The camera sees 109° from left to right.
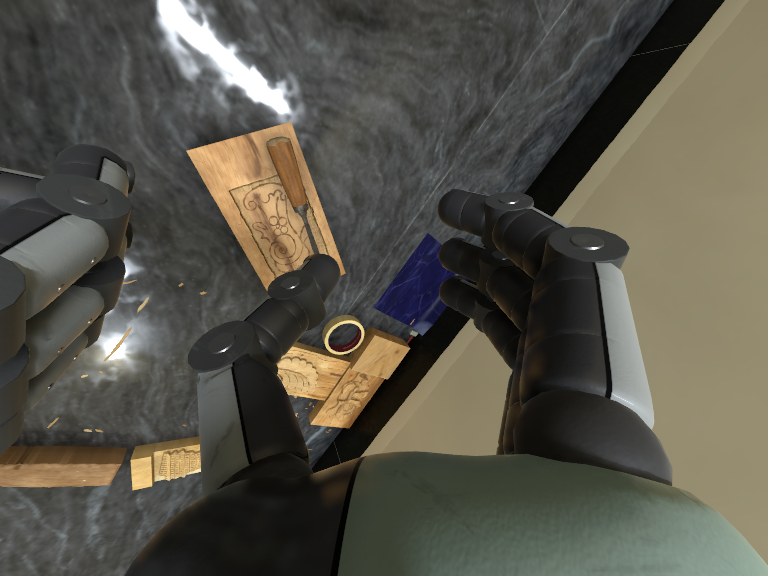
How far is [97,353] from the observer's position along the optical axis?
0.444 metres

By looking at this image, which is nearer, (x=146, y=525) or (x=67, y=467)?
(x=67, y=467)

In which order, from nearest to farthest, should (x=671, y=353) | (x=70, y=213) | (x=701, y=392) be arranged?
(x=70, y=213), (x=701, y=392), (x=671, y=353)

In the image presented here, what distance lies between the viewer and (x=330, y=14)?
0.381 m

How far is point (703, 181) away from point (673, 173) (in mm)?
45

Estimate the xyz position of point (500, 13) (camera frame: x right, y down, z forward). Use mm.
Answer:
(200, -471, 471)

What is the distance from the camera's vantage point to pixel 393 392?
27.72 inches

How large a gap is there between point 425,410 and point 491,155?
22.76 inches

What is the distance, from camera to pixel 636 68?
0.602 meters

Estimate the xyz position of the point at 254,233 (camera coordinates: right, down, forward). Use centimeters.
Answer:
(-20.8, -8.7, 44.0)

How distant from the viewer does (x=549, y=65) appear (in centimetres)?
55.3

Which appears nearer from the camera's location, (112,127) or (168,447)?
(112,127)

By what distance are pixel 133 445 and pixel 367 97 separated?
78.0 cm

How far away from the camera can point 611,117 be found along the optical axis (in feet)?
1.951

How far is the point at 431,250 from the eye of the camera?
2.074 ft

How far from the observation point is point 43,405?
0.445 m

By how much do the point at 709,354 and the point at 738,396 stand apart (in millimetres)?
52

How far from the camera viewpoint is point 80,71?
313mm

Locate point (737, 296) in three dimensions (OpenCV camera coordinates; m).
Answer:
(0.466, 0.011, 0.362)

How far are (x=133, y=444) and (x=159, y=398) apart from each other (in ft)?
0.394

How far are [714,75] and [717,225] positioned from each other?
316mm

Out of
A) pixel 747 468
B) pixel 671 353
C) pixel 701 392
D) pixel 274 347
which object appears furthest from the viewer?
pixel 671 353

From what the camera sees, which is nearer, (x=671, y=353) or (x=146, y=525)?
(x=671, y=353)
